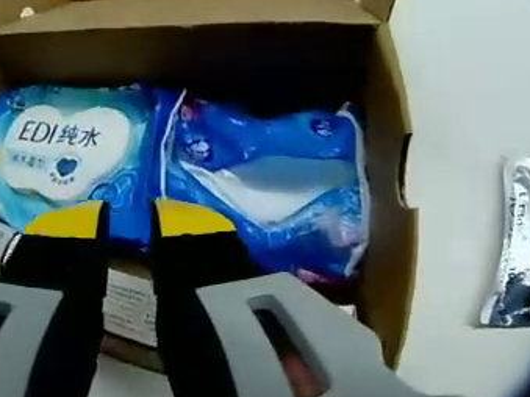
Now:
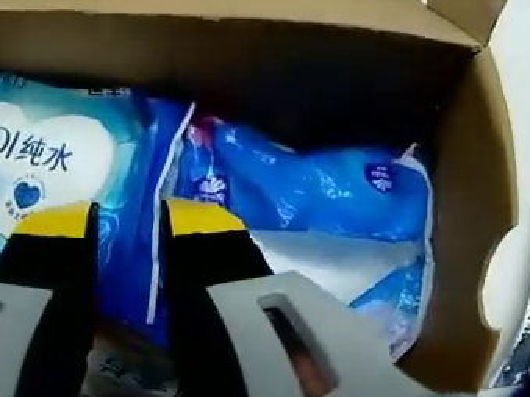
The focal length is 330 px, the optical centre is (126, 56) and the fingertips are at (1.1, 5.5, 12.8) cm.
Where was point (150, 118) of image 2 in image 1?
[154, 103]
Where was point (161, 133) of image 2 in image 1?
[162, 113]
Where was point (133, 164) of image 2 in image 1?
[144, 137]
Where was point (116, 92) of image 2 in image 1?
[129, 88]
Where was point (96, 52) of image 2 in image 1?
[111, 60]
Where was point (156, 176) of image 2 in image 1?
[159, 142]
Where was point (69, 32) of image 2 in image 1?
[90, 46]
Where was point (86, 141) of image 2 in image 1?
[110, 124]
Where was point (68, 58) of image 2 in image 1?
[90, 66]
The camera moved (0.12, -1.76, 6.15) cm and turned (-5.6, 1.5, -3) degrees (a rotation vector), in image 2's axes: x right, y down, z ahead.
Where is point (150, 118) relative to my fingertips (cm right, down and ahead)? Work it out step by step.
In image 1: (154, 103)
Lens distortion: small
Corrected for the turn = (154, 103) rotated by (5.6, -1.5, 3) degrees = (143, 72)
Parallax in y = 72 - 118 = -46 px
Pixels from centre = 72 - 56 = 16 px
Depth = (focal length * move down - pixels from centre * move ahead) / parallax = (330 * (-1.76) - 16 * 6.15) / (-46) = (-580.8 - 98.4) / (-46) = -679.2 / (-46) = 14.8 cm
Right of the camera = (x - centre x) * depth / focal length = (150 - 126) * 14.8 / 330 = 1.1 cm
Down from the camera = (y - centre y) * depth / focal length = (118 - 56) * 14.8 / 330 = 2.8 cm
Offset = (right, down, depth) - fingertips = (1.1, 2.8, 14.8) - (1.1, 5.5, 12.8) = (0.0, -2.7, 2.0) cm
Would the fingertips close on that exact spot? no
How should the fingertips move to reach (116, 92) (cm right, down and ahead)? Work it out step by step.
In image 1: (129, 88)
Lens distortion: small
Corrected for the turn = (129, 88) rotated by (5.6, -1.5, 3) degrees = (120, 56)
Parallax in y = 56 - 92 = -36 px
Pixels from centre = 56 - 56 = 0 px
Depth = (focal length * move down - pixels from centre * move ahead) / parallax = (330 * (-1.76) - 0 * 6.15) / (-36) = (-580.8 - 0) / (-36) = -580.8 / (-36) = 16.1 cm
Right of the camera = (x - centre x) * depth / focal length = (116 - 126) * 16.1 / 330 = -0.5 cm
Down from the camera = (y - centre y) * depth / focal length = (92 - 56) * 16.1 / 330 = 1.8 cm
Offset = (right, down, depth) - fingertips = (-0.5, 1.8, 16.1) - (1.1, 5.5, 12.8) = (-1.6, -3.7, 3.3) cm
Would the fingertips close on that exact spot? no
